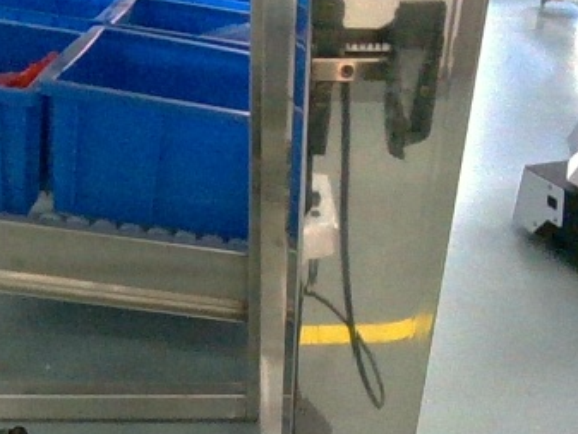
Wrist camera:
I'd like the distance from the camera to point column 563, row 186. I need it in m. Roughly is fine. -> around 1.47m
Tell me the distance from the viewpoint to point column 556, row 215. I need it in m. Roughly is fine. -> around 1.49m
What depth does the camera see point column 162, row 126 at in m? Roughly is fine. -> around 0.84m
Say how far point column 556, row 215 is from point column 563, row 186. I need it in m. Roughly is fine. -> around 0.06m
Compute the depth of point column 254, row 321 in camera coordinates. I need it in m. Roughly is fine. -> around 0.78m
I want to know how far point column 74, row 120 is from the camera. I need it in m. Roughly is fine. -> around 0.83m
